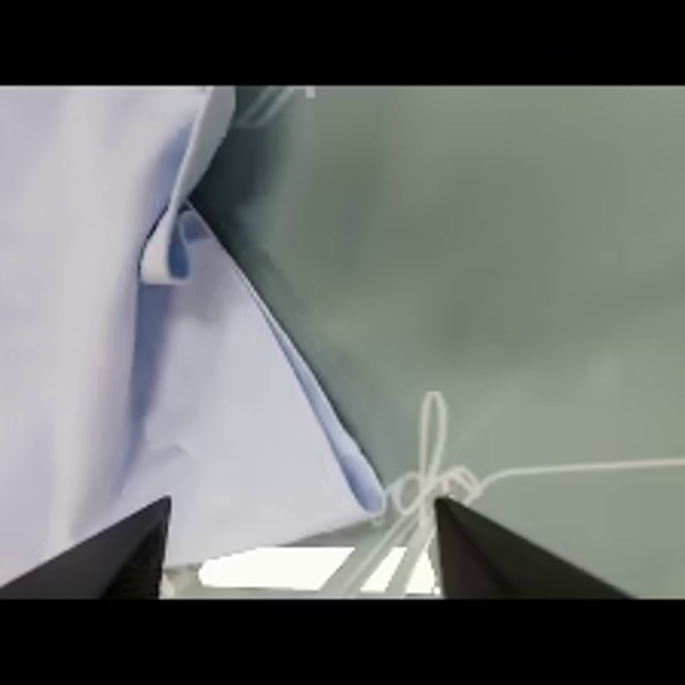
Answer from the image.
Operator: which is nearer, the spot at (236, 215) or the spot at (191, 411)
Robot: The spot at (236, 215), by the look of it.
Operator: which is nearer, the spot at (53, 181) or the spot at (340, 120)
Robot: The spot at (340, 120), by the look of it.
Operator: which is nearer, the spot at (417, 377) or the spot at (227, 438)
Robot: The spot at (417, 377), by the look of it.
